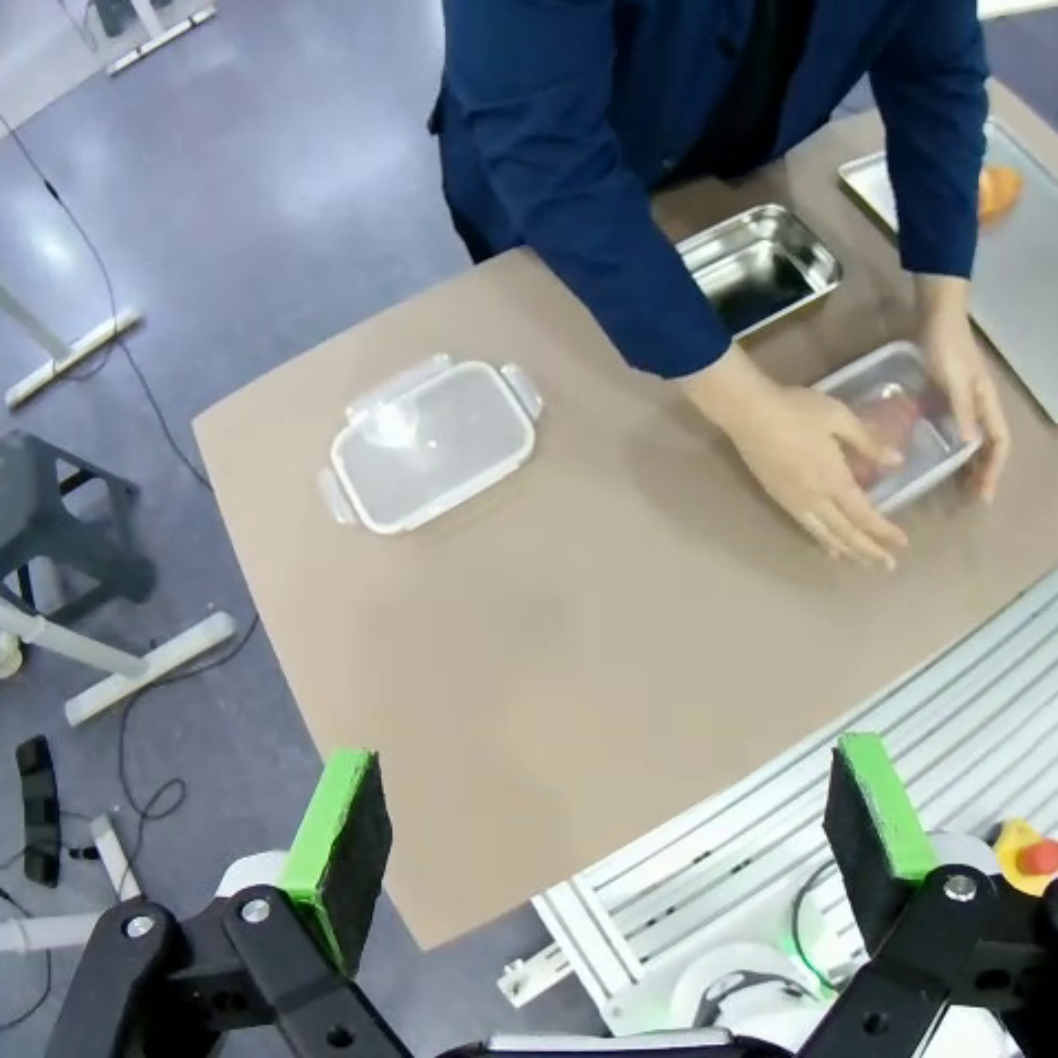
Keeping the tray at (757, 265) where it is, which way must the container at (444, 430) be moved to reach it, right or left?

Right.

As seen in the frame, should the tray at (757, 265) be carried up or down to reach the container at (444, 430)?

Down.

